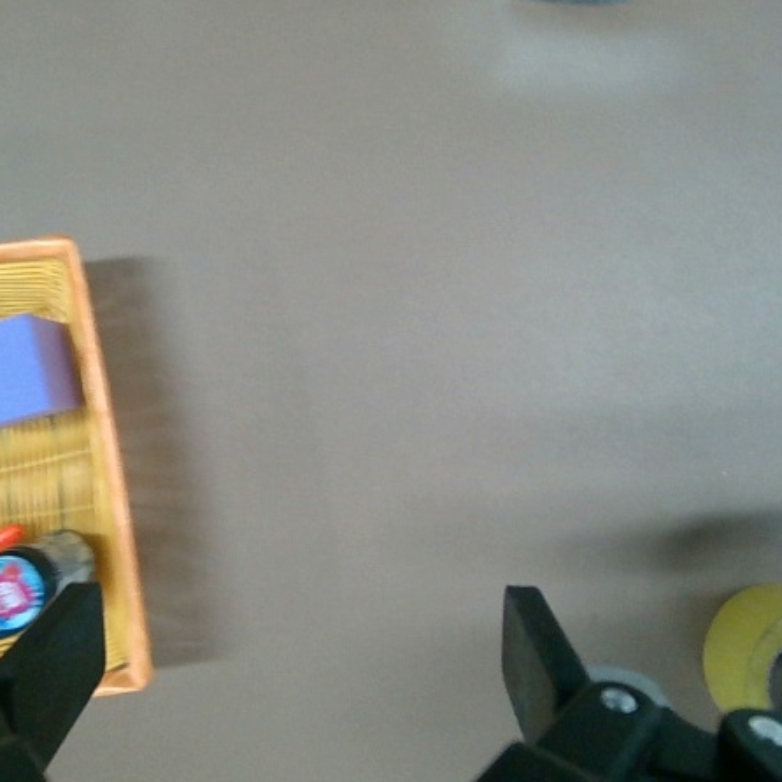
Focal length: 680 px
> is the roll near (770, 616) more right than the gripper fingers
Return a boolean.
true
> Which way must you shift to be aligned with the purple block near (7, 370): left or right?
left
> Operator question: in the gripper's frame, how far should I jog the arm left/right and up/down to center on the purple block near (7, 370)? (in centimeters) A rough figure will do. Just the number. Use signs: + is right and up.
(-20, 4)
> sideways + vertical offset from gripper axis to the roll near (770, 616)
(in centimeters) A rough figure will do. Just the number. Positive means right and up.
(29, -12)
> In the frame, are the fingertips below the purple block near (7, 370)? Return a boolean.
true
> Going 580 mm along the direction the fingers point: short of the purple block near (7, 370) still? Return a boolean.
false
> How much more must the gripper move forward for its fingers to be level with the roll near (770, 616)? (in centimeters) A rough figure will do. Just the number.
27
